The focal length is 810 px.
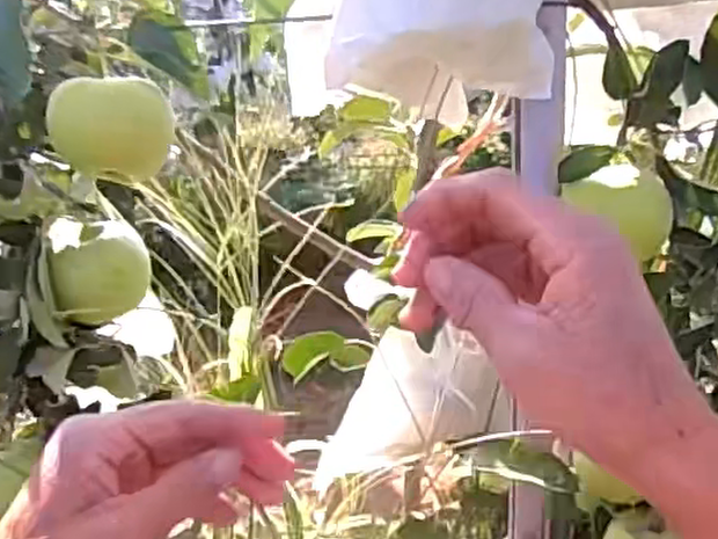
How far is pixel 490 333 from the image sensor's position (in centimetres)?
28.2

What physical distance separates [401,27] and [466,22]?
31 mm

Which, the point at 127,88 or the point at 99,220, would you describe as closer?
the point at 127,88

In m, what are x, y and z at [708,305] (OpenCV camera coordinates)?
(0.196, 0.020, 0.438)

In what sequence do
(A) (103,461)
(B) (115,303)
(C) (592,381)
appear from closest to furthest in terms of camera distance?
(C) (592,381)
(A) (103,461)
(B) (115,303)

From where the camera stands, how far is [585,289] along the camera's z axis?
0.27m

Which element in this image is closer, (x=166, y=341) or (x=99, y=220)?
(x=99, y=220)

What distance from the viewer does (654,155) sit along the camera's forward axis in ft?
1.48

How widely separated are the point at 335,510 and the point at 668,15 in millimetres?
477

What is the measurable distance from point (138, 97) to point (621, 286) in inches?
11.85

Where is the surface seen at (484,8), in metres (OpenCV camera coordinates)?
(0.059, -0.122, 0.376)

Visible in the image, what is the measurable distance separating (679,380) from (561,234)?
6.3 centimetres

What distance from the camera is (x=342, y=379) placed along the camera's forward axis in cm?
71.9

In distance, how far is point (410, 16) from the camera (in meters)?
0.38

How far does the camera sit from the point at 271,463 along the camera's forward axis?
37.3cm

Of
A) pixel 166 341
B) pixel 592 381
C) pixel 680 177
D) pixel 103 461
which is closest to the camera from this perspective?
pixel 592 381

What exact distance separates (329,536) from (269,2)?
0.45m

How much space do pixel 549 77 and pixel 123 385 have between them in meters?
0.34

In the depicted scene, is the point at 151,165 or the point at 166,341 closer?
the point at 151,165

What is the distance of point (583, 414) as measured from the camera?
26.4cm

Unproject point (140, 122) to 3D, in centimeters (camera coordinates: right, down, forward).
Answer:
(-12.1, -8.2, 46.4)

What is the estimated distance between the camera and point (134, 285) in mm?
507

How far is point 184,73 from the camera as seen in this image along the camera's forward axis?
467mm
